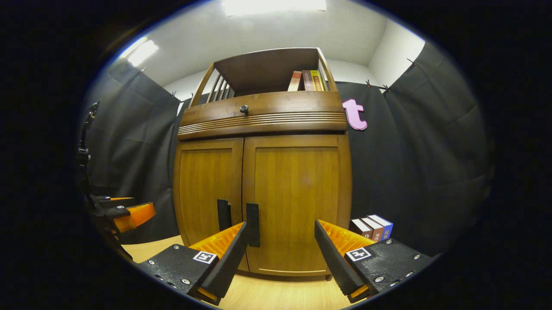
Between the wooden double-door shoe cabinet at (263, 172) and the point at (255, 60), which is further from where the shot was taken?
The point at (255, 60).
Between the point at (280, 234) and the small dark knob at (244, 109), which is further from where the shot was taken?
The small dark knob at (244, 109).
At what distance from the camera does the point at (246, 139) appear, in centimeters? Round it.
37 centimeters.
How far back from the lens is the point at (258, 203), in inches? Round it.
13 inches.
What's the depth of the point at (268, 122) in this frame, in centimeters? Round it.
37 centimeters.
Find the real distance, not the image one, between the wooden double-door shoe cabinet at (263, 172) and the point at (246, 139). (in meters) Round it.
0.12 meters.
